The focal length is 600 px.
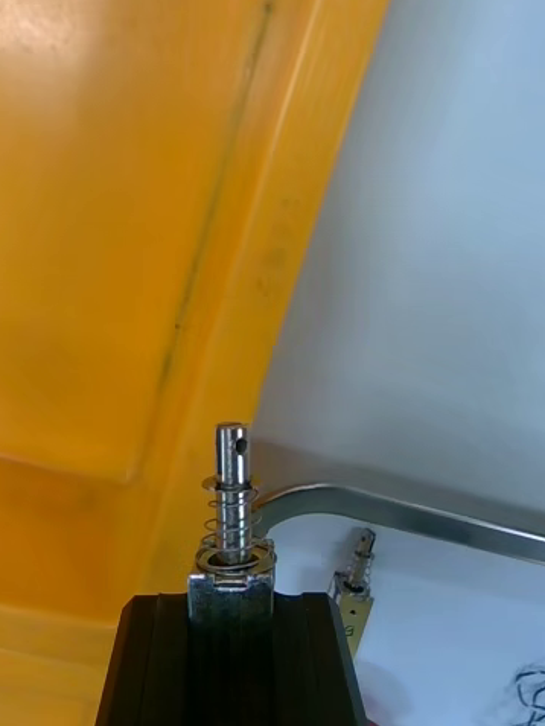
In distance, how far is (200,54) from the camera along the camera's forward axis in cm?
17.9

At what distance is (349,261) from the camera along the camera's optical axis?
0.209 meters

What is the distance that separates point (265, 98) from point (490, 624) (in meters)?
0.240

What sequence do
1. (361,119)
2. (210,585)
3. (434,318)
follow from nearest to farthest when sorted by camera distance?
(210,585)
(361,119)
(434,318)

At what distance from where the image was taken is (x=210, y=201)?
19.5cm

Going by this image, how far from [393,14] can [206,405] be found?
5.34 inches

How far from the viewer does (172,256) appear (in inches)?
7.87

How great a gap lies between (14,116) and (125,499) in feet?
0.448

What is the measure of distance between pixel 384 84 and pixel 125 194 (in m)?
0.091

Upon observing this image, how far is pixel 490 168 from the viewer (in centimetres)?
20.4

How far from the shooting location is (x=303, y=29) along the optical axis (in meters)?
0.122

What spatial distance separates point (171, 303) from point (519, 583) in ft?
0.628

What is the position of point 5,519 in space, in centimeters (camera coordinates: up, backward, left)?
(-5.1, -19.3, 8.8)

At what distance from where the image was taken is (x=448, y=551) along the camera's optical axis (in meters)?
0.256

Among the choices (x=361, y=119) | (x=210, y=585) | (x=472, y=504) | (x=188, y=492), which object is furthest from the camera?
(x=472, y=504)

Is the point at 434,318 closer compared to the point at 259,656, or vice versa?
the point at 259,656

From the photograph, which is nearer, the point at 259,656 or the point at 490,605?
the point at 259,656

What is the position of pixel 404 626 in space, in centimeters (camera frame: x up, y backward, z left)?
(-11.4, -26.8, -5.6)

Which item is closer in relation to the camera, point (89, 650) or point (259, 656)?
point (259, 656)

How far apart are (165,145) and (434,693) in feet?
0.867

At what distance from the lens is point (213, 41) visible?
178 mm

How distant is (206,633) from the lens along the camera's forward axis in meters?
0.094

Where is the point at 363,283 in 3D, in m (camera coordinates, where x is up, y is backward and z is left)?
(0.028, -0.213, -0.032)
